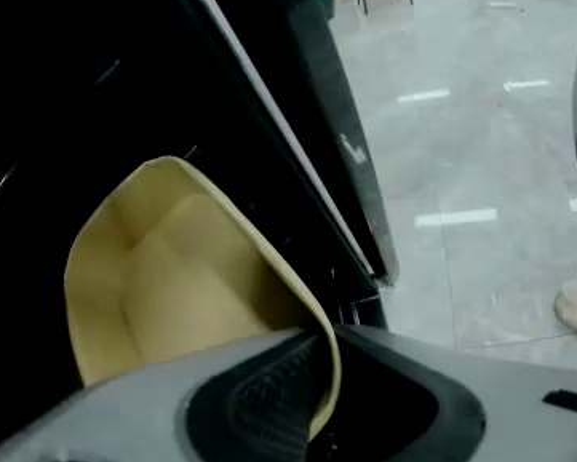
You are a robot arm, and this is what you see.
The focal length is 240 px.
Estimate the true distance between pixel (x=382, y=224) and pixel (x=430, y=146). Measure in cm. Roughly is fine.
Approximately 56 cm.

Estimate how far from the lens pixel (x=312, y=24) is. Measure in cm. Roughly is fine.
Pixel (x=312, y=24) sits about 11 cm away.

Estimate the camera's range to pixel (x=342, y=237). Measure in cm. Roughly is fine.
Pixel (x=342, y=237) sits about 28 cm away.

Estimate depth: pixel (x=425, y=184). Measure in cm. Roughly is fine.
63 cm from the camera.

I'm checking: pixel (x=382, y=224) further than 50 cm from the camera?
no

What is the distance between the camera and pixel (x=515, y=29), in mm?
Roughly 741 mm from the viewpoint.

